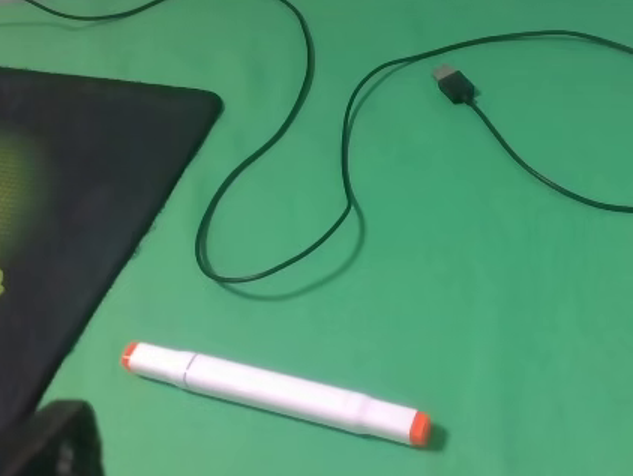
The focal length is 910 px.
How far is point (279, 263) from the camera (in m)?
0.486
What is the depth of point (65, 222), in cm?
52.1
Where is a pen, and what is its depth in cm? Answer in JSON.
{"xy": [272, 392], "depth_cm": 41.1}
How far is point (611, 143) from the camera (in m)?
0.522
